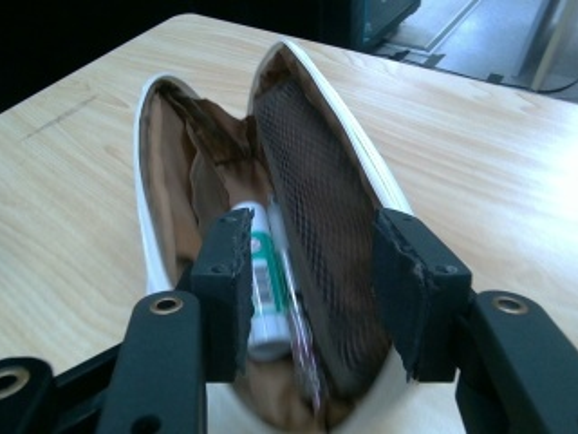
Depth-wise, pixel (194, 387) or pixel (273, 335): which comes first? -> pixel (194, 387)
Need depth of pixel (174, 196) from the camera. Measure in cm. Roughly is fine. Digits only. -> 18
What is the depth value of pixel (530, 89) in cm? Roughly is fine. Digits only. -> 136
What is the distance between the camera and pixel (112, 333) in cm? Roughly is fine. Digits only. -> 23
